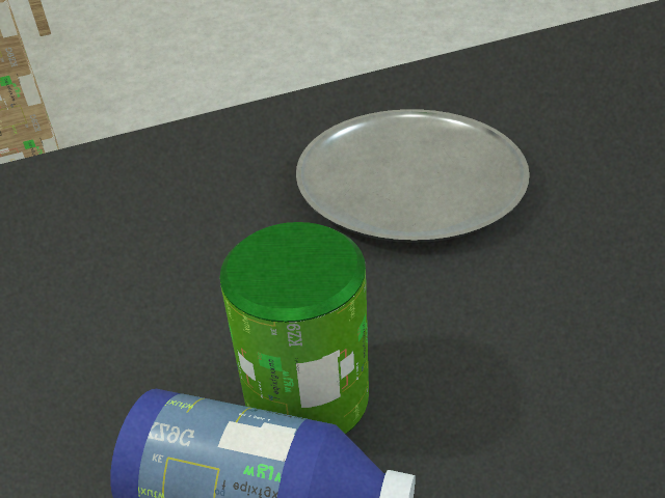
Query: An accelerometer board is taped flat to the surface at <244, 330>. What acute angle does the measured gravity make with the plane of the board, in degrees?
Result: 0
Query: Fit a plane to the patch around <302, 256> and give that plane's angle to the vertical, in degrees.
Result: 90
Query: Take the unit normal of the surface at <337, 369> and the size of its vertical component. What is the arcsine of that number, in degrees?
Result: 0
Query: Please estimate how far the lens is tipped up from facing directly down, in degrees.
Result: 50
